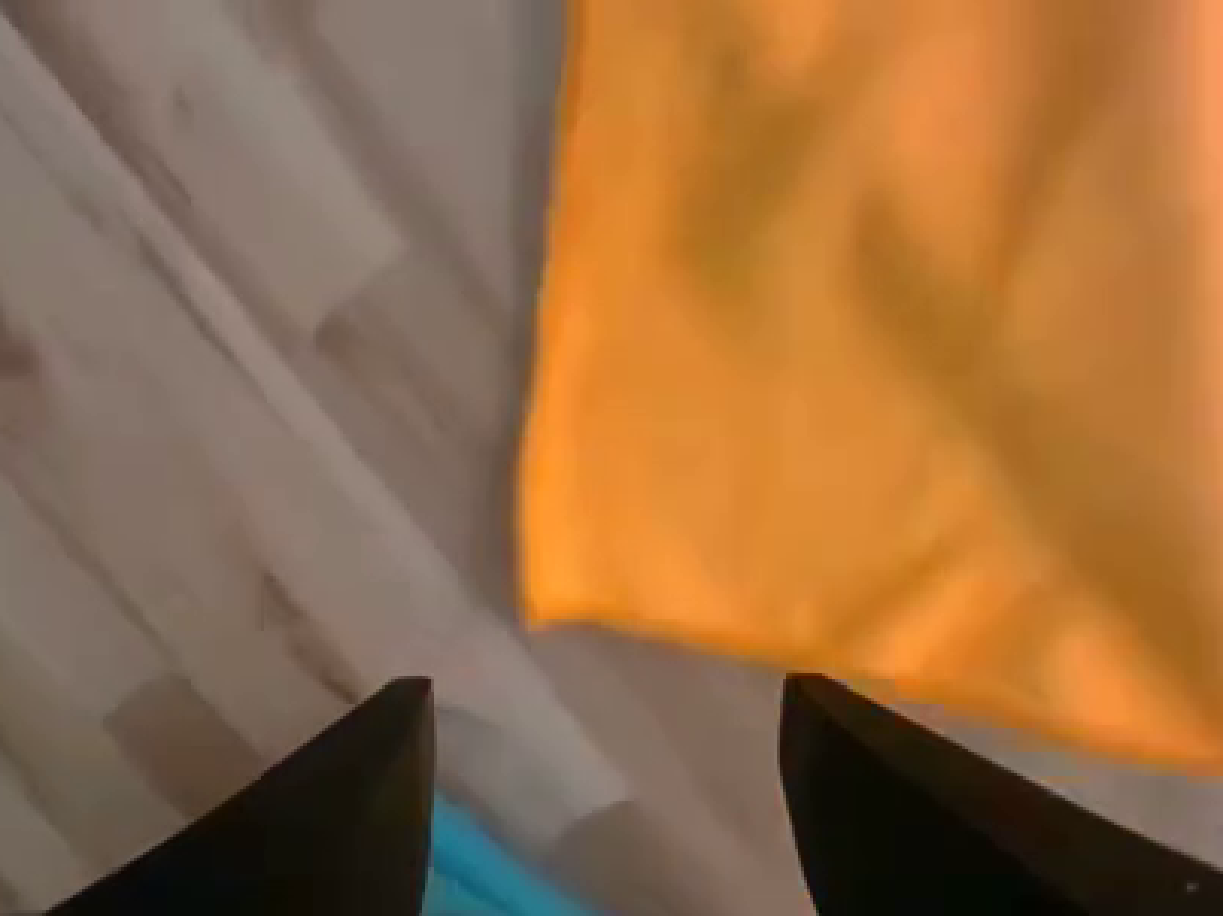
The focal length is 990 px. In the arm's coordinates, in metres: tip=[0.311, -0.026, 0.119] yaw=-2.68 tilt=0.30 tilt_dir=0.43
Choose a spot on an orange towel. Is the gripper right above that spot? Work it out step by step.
Orange towel: pixel (1002, 435)
Spot straight below the gripper: (740, 447)
Gap right in the image ≈ 0.055 m
Gap up in the image ≈ 0.006 m
Image right, in the arm's axes = (cos(yaw), sin(yaw)) = (cos(-2.68), sin(-2.68)) = (-0.895, -0.445)
Image up, in the arm's axes = (-sin(yaw), cos(yaw)) = (0.445, -0.895)
Move = gap right * image right + gap up * image up = 0.055 * (-0.895, -0.445) + 0.006 * (0.445, -0.895) = (-0.047, -0.030) m
New position = tip + move = (0.311, -0.026) + (-0.047, -0.030) = (0.264, -0.056) m
Distance to move = sqrt((-0.047)^2 + (-0.030)^2) = 0.056 m
Lined up (within 0.02 m)? 0.056 >= 0.02, so no
